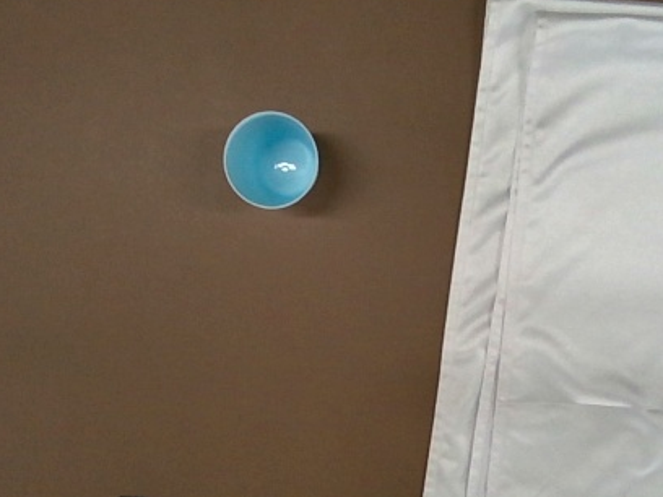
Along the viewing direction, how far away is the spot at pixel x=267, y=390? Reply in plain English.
0.605 metres or so.
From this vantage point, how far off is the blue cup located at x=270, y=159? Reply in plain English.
0.593 metres.
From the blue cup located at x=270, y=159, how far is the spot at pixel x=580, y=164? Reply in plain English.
0.284 metres
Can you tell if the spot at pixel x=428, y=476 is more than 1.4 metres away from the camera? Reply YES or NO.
NO
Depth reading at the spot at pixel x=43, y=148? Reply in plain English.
0.615 metres, roughly.
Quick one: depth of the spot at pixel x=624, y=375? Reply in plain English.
The camera is 0.569 metres from the spot at pixel x=624, y=375.
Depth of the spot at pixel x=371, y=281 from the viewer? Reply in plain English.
The spot at pixel x=371, y=281 sits about 0.591 metres away.
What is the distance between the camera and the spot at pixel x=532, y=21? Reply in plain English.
0.560 metres.
